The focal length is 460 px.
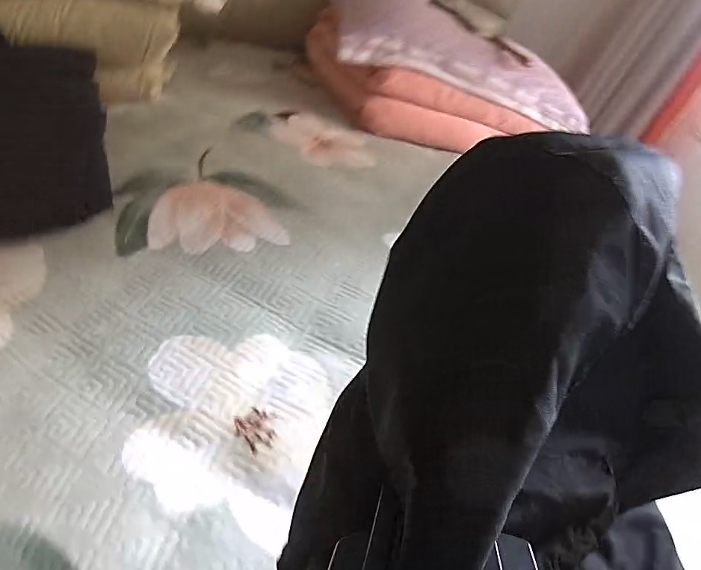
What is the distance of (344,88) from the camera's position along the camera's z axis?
976 mm

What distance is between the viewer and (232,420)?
0.351 metres

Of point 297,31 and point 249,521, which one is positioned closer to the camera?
point 249,521

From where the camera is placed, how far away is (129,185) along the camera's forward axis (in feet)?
1.785

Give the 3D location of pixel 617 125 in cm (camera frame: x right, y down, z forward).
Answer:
(99.2, -68.2, 151.9)

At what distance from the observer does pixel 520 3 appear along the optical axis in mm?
1465

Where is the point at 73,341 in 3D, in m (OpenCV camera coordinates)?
(-0.247, 0.036, 0.353)

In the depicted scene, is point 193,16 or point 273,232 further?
point 193,16

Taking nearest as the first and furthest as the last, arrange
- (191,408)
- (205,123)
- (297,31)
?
1. (191,408)
2. (205,123)
3. (297,31)

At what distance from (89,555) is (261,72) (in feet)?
3.532

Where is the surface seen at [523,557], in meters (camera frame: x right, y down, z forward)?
(0.033, 0.053, 0.074)

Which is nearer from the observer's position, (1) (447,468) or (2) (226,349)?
(1) (447,468)

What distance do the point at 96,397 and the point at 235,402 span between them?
0.389ft

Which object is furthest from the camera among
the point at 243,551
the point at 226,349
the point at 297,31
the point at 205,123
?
the point at 297,31

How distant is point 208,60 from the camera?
3.341 ft

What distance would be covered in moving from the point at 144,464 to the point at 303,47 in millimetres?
1284

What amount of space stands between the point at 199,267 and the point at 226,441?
0.674 ft

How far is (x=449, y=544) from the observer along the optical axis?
0.068 m

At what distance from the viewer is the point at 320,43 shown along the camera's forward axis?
42.38 inches

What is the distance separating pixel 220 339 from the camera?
0.410 m

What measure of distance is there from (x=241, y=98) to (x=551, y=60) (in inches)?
57.55

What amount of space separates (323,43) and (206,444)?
104.2 cm

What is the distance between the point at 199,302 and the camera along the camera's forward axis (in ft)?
1.428
